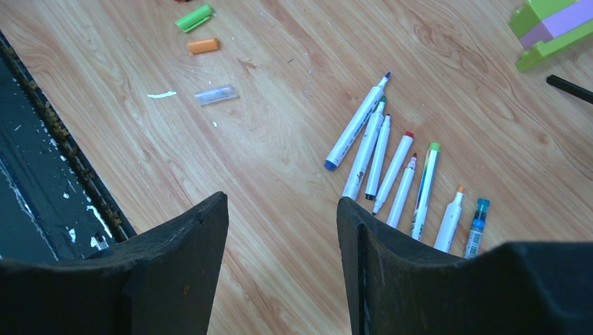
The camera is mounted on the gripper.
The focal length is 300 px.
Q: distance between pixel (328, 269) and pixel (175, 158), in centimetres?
19.3 centimetres.
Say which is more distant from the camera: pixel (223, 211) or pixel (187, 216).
Pixel (223, 211).
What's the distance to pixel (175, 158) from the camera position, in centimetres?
31.7 centimetres.
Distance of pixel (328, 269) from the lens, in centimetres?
28.6 centimetres.
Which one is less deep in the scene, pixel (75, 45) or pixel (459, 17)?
Pixel (459, 17).
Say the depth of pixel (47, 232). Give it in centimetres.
32.5 centimetres.
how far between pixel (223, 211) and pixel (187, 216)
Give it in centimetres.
2.9 centimetres.
